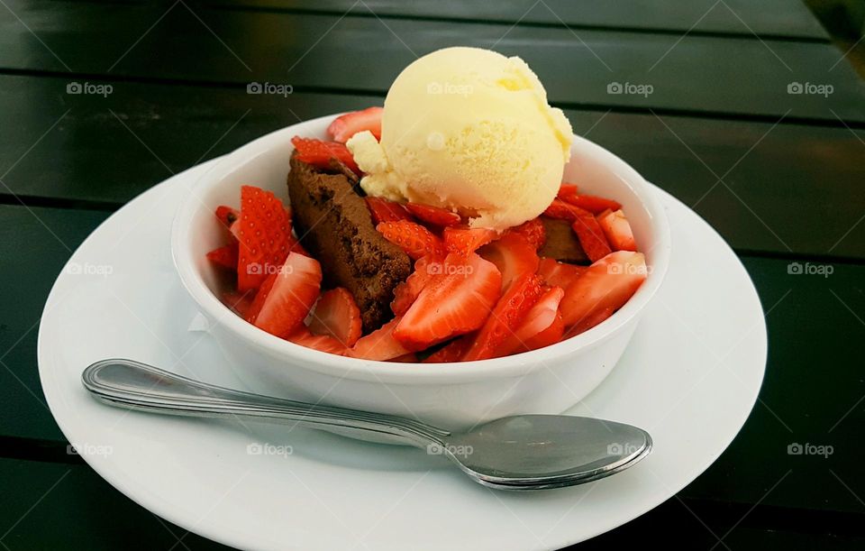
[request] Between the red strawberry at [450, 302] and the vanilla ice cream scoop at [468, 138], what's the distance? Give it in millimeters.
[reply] Roughly 55 millimeters in a straight line.
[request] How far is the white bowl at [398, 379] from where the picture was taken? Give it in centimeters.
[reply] The white bowl at [398, 379] sits about 32.9 centimeters away.
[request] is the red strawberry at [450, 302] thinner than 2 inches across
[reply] yes
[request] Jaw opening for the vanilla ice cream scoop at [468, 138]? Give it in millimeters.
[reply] I'd estimate 68 millimeters.
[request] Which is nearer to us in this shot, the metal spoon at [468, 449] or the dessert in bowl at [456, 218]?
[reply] The metal spoon is closest.
